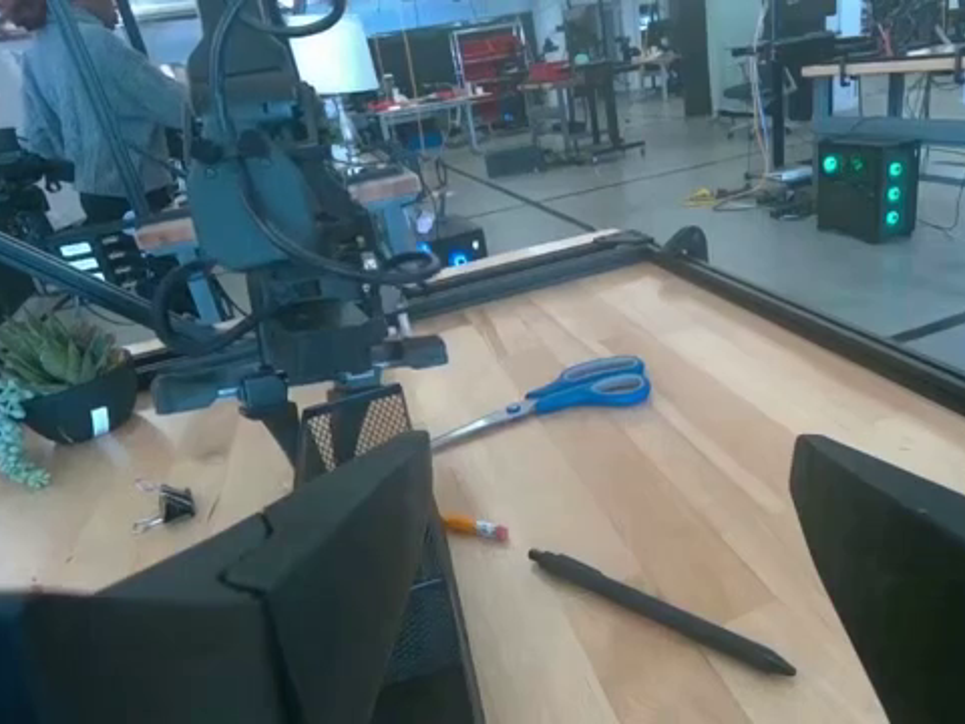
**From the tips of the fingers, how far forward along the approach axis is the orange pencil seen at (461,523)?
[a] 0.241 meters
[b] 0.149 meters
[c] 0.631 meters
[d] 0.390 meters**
a

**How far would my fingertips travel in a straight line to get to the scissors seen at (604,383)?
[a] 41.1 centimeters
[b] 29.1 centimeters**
a

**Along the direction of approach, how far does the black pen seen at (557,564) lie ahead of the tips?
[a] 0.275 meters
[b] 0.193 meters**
b

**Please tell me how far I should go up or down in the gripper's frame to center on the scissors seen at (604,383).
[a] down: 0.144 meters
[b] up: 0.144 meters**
a

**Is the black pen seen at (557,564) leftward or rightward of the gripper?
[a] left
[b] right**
a

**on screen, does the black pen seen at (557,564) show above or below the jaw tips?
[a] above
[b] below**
b

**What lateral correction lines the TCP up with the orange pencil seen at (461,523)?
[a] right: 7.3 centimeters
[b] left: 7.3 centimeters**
b

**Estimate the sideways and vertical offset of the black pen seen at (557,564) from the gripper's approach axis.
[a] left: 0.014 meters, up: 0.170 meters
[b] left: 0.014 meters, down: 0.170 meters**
b

